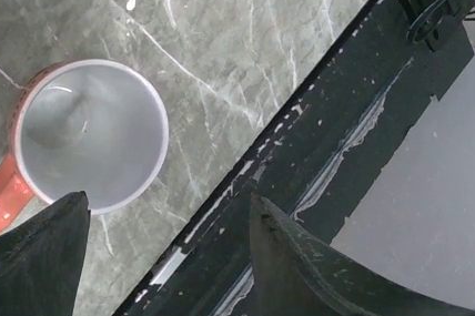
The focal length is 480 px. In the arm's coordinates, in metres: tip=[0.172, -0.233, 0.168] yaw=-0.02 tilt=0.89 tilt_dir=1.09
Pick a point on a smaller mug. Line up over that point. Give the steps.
Smaller mug: pixel (89, 126)
Spot straight below the gripper: (55, 151)
Gap right in the picture ≈ 0.020 m
Gap up in the picture ≈ 0.013 m
Picture right, in the arm's axes = (cos(yaw), sin(yaw)) = (cos(-0.02), sin(-0.02)) = (1.000, -0.020)
Picture up, in the arm's axes = (-sin(yaw), cos(yaw)) = (0.020, 1.000)
Move = gap right × picture right + gap up × picture up = 0.020 × (1.000, -0.020) + 0.013 × (0.020, 1.000) = (0.020, 0.013) m
Target = tip + move = (0.172, -0.233) + (0.020, 0.013) = (0.192, -0.220) m
Distance to move = √(0.020² + 0.013²) = 0.024 m
Lined up already (within 0.02 m)? 0.024 ≥ 0.02, so no
